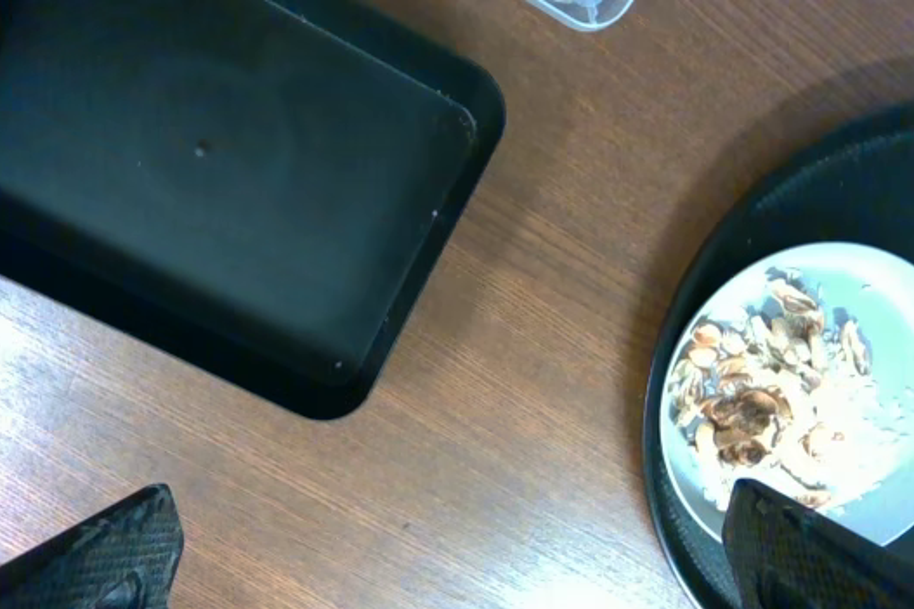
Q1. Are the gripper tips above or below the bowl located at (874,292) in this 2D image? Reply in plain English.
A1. The gripper tips appear below the bowl located at (874,292) in the 2D image.

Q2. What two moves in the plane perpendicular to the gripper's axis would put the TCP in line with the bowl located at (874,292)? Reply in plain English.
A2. It's 9.3 inches to the right and 2.2 inches down in the gripper's frame.

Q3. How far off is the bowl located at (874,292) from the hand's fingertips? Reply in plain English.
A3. Estimated at 13.0 inches.

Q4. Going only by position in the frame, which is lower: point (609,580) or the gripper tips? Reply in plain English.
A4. In the frame, point (609,580) appears lower than the gripper tips.

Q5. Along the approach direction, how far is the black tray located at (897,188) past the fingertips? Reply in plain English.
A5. About 9.9 inches.

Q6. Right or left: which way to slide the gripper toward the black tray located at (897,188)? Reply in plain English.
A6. Easy: right.

